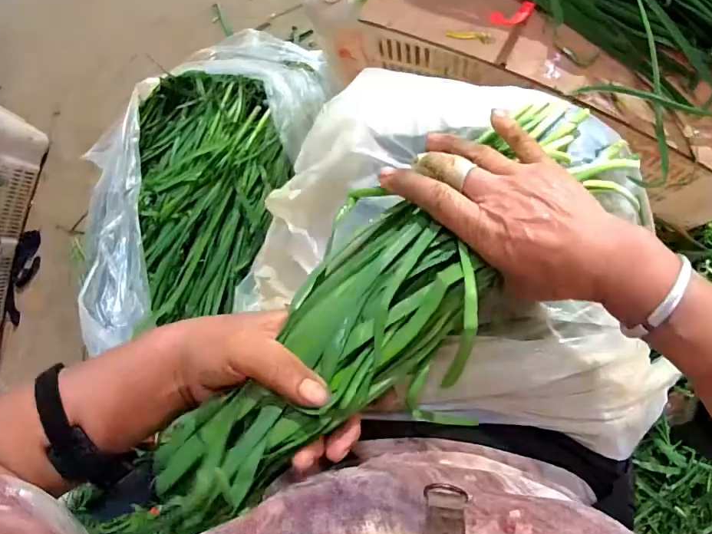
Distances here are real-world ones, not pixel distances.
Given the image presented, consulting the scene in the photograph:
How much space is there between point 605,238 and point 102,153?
0.795 metres

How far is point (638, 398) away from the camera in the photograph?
33.7 centimetres

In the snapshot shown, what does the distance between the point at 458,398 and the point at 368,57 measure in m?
0.397

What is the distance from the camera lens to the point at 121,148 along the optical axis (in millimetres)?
685

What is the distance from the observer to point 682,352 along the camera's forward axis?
0.217 m

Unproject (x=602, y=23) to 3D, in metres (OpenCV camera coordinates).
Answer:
(0.214, -0.239, 0.358)

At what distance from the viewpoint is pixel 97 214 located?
72.0cm

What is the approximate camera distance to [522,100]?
1.174 feet

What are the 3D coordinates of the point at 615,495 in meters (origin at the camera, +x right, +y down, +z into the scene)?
(0.212, 0.199, 0.324)

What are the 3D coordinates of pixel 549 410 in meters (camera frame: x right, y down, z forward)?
(0.141, 0.108, 0.318)

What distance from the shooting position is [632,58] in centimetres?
35.7

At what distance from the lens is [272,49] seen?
70.2cm

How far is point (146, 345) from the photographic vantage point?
0.262 metres

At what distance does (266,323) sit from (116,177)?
0.563 metres

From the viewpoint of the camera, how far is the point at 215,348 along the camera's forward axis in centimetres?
24.9

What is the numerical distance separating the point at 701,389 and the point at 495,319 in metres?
0.159
